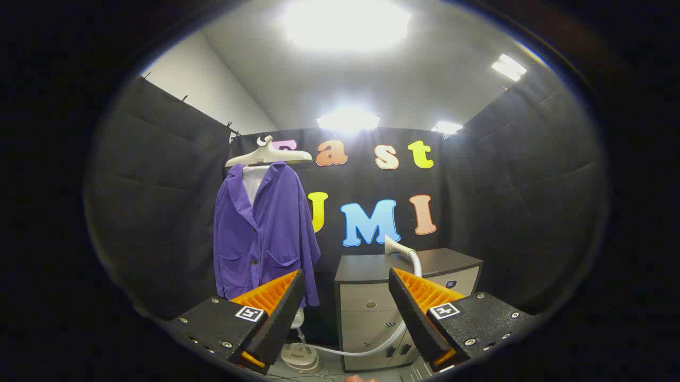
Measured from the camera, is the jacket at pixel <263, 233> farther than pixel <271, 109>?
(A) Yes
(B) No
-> (B) No
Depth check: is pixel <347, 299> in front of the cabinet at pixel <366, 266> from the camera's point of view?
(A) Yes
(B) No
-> (A) Yes
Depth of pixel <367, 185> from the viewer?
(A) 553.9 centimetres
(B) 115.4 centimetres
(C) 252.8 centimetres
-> (B) 115.4 centimetres
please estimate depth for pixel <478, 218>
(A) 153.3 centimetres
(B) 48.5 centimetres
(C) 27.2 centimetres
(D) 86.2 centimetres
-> (D) 86.2 centimetres
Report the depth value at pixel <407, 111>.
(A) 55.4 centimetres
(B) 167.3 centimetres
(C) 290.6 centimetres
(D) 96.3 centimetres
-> (C) 290.6 centimetres
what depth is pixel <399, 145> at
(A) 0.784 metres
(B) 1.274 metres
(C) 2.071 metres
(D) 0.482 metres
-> (B) 1.274 metres
